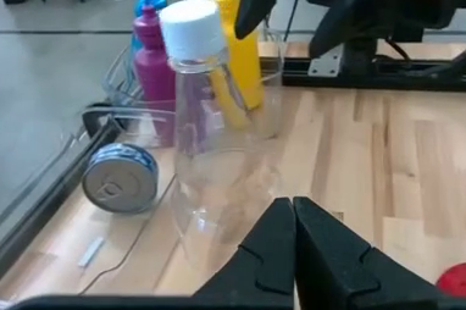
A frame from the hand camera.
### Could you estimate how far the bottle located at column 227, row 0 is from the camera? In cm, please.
54.4

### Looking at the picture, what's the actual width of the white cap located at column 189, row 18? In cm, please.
3.1

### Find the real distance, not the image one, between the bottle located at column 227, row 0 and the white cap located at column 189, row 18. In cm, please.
37.2

